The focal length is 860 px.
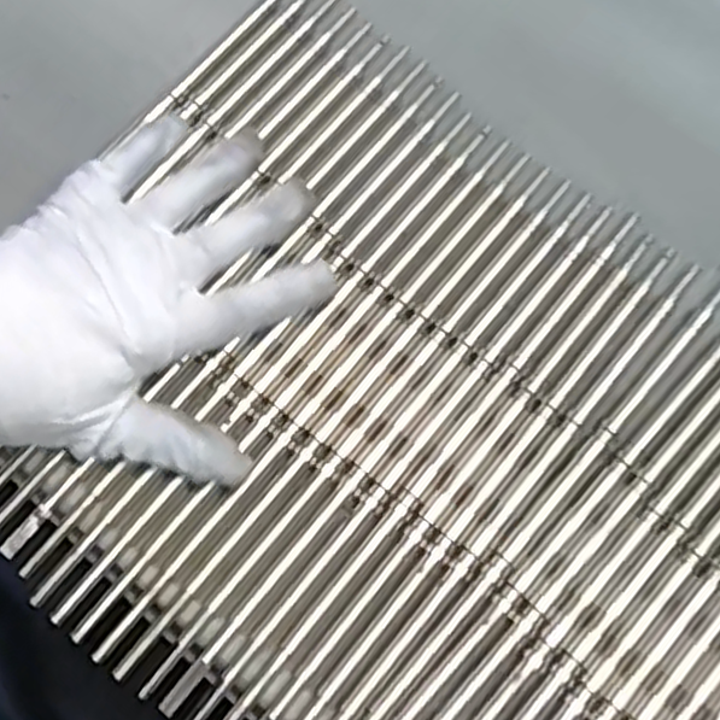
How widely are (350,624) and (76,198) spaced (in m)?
0.190

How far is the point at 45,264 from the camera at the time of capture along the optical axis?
295 millimetres

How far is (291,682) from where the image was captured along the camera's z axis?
33.8 centimetres

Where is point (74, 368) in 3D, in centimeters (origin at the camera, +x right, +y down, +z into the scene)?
(-10.1, 0.3, 29.5)

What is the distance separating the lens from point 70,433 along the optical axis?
11.92 inches

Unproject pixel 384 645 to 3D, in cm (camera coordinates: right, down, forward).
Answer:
(0.5, 10.3, 34.6)

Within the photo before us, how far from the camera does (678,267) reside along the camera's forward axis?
39.4cm

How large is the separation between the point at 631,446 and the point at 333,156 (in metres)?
0.165

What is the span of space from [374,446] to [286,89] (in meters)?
0.155

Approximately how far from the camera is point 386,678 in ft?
1.130

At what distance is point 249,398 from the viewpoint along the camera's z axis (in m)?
0.346

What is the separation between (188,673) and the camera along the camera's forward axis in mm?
328

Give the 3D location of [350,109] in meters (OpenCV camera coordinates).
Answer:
(-0.005, -0.110, 0.372)

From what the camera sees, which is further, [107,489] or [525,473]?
[525,473]

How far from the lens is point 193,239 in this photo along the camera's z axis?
331 millimetres

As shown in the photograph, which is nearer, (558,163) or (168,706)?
(168,706)

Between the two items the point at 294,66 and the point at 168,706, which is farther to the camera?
the point at 294,66

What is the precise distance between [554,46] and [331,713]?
0.295 metres

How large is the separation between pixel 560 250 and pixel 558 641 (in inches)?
5.95

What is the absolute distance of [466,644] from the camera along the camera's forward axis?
353mm
